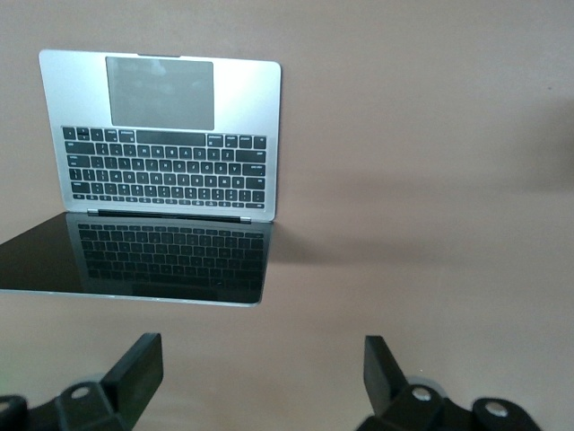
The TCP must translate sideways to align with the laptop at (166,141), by fifteen centimetres left.
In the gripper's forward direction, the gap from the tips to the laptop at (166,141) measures thirty-two centimetres.
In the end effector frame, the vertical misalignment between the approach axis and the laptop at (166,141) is thirteen centimetres up.
